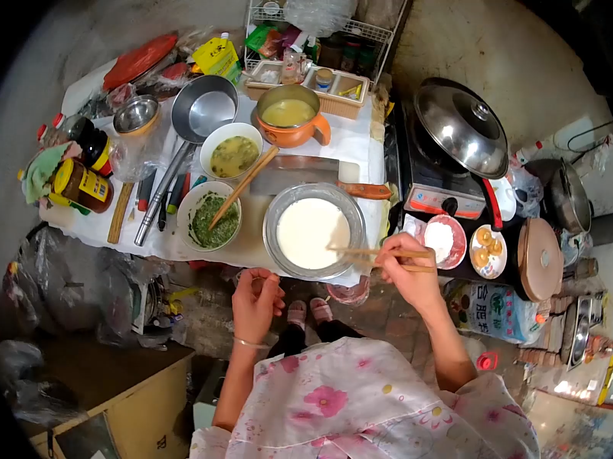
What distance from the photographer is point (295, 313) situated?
1209 millimetres

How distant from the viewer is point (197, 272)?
124.0 centimetres

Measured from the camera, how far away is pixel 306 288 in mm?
1257

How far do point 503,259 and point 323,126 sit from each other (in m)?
0.713

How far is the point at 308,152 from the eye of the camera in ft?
1.738

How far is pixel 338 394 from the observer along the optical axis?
0.262 meters

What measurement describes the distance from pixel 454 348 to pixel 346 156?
454 millimetres

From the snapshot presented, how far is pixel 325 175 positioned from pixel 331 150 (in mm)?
71

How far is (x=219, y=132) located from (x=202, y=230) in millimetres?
212

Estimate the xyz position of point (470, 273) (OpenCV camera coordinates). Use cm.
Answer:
(51.2, 13.3, 59.8)

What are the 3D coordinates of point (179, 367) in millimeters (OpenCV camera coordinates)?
(-720, 739, 995)

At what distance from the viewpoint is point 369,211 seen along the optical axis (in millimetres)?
509

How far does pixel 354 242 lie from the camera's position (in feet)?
1.447

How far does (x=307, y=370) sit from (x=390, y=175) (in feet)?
1.834

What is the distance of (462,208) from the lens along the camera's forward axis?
22.92 inches

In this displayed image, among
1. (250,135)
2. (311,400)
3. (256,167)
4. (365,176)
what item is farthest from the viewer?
(365,176)

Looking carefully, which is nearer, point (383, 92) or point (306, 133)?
point (306, 133)

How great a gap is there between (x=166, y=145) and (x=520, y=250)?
1106 mm

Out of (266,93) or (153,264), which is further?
(153,264)

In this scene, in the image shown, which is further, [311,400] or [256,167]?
[256,167]

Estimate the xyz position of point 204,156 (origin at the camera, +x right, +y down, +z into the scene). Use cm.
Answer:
(-22.2, -15.8, 45.6)

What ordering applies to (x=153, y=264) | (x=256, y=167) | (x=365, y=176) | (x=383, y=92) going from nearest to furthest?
(x=256, y=167)
(x=365, y=176)
(x=383, y=92)
(x=153, y=264)

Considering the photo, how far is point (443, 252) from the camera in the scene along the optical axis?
602 mm
